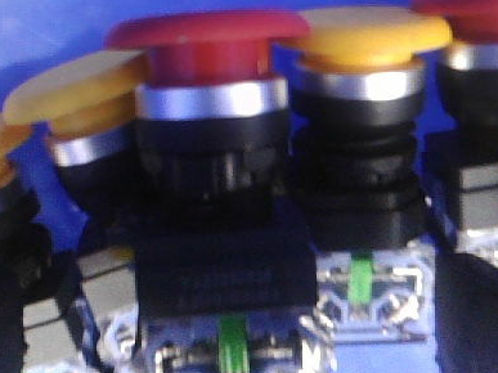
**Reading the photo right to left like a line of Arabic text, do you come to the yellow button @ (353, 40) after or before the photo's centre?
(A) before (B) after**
(A)

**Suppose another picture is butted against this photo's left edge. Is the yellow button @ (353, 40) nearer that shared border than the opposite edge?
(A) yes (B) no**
(B)

